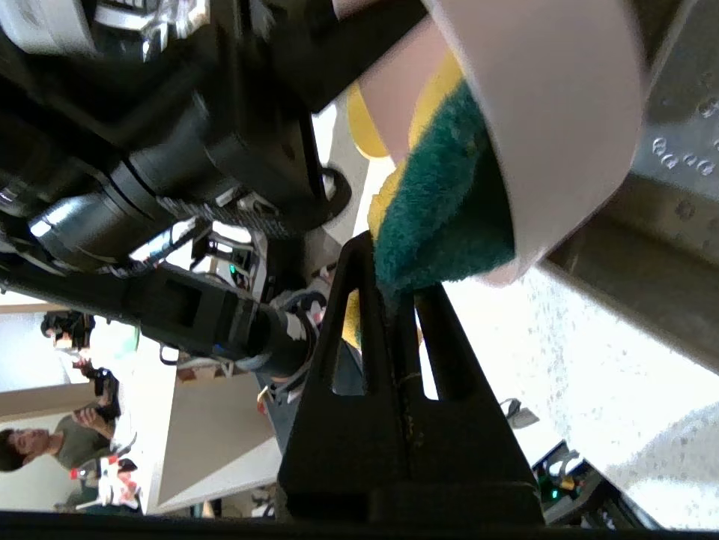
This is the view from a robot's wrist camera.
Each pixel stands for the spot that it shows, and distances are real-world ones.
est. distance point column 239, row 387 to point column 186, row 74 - 199.8 cm.
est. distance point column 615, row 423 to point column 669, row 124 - 31.3 cm.
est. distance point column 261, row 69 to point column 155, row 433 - 150.3 cm.
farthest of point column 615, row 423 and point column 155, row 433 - Point column 155, row 433.
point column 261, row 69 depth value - 16.7 cm.
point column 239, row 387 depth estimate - 202.1 cm.
